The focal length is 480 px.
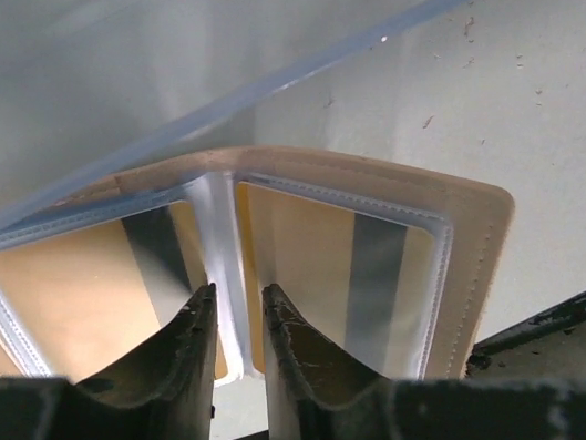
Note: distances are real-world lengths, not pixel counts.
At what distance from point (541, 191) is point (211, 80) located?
0.14 meters

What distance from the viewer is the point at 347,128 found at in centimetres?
14.2

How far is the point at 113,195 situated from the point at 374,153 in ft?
0.26

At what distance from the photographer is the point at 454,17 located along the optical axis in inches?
5.26

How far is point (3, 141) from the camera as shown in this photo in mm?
106

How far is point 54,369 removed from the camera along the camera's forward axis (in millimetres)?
150

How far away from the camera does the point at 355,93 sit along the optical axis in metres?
0.14

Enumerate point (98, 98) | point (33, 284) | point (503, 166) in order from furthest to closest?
point (503, 166) → point (33, 284) → point (98, 98)

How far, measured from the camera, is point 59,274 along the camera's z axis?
0.13 metres

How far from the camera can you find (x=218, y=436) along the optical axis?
22.2 cm

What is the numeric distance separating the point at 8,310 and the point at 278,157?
3.59 inches

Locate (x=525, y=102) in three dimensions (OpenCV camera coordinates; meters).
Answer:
(0.074, -0.038, 0.162)

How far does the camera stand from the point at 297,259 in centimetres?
14.1

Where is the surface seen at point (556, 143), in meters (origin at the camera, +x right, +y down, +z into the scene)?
(0.093, -0.027, 0.181)

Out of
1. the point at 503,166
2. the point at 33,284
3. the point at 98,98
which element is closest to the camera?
the point at 98,98

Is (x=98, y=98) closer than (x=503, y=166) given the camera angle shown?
Yes

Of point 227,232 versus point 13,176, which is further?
point 227,232

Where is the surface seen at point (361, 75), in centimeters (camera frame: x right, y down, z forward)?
(1.8, -3.9, 13.3)

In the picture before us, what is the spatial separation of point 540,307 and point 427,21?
0.18m

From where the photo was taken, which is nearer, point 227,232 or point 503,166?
point 227,232

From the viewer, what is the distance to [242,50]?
4.57 inches

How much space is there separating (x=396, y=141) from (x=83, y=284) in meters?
0.10
